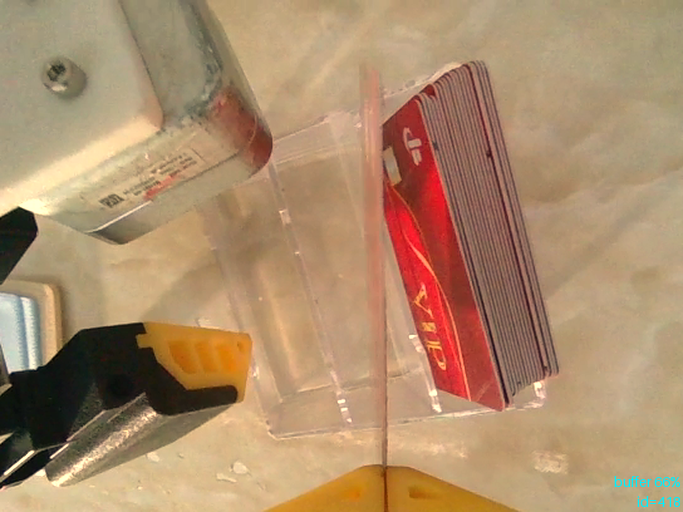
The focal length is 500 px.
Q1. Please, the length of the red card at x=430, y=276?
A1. 8.8 centimetres

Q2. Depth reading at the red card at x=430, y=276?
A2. 14.7 centimetres

